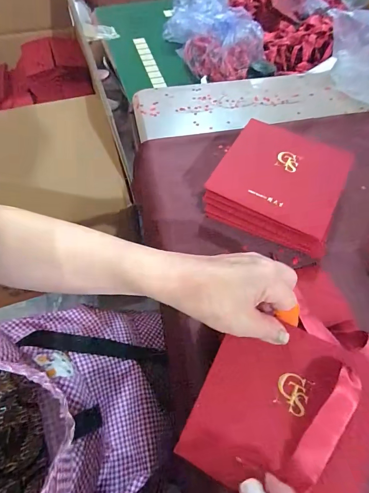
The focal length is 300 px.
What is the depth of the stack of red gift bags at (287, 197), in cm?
37.0
